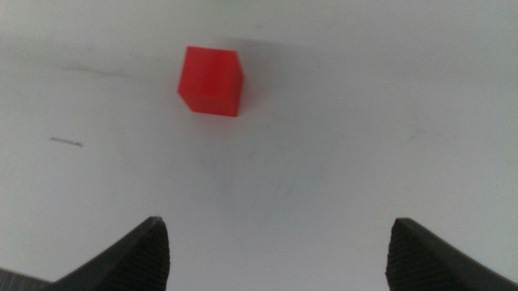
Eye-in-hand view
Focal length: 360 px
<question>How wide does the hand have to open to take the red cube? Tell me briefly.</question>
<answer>6.6cm, roughly.</answer>
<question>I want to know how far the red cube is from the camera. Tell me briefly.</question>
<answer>Roughly 34.1cm.</answer>
